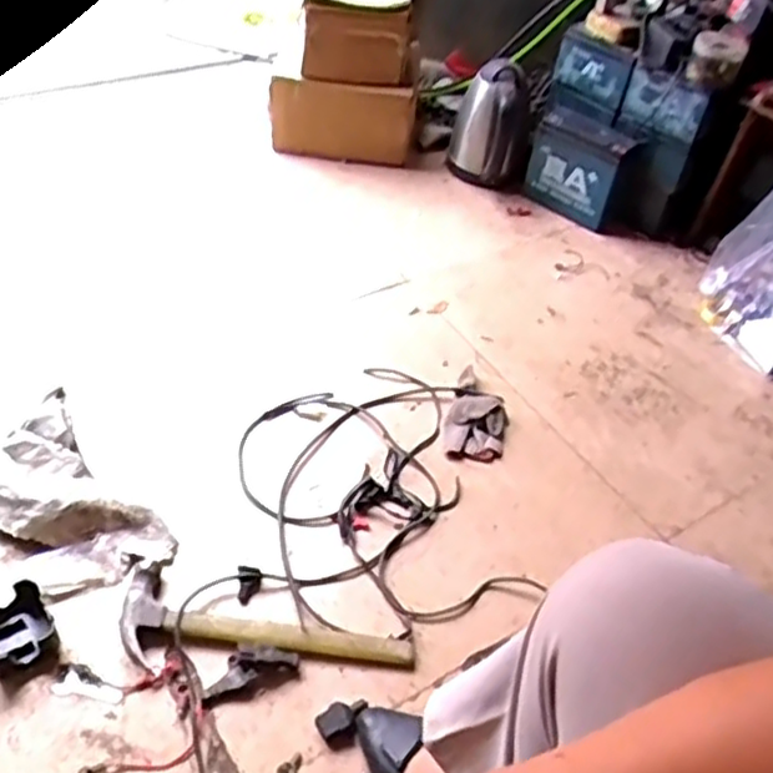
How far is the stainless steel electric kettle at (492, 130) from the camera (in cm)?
156.7
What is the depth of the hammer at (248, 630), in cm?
86.2
